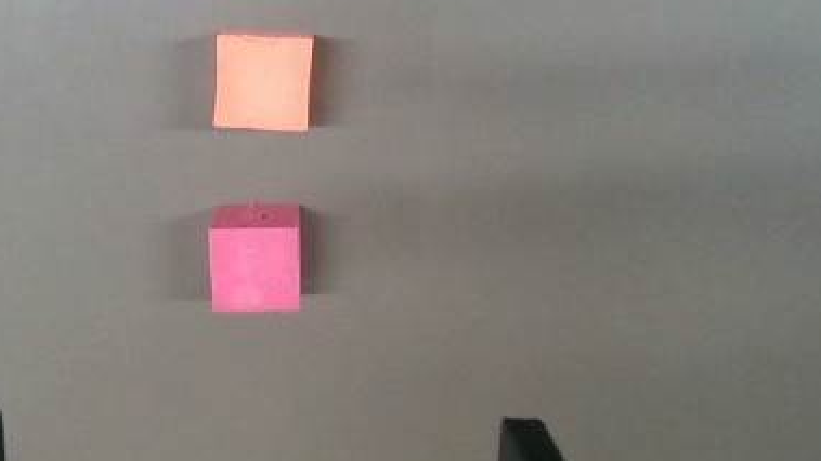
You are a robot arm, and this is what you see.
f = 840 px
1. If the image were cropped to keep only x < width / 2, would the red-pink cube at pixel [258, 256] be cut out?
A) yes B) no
B
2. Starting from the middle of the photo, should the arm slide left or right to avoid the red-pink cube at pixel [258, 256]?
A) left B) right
B
